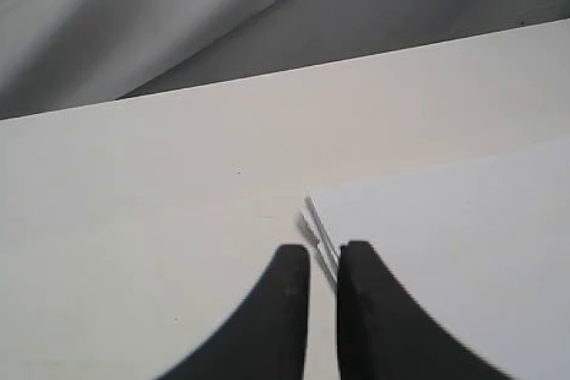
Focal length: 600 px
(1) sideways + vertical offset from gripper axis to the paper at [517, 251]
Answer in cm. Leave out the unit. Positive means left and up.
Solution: (-13.3, -13.8)
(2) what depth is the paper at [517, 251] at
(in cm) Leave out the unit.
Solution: 41.1
